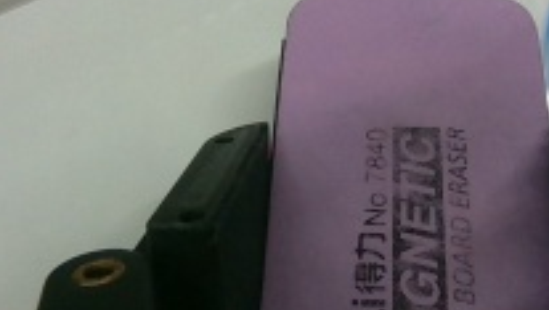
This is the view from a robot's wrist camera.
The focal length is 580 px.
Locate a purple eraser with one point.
column 412, row 229
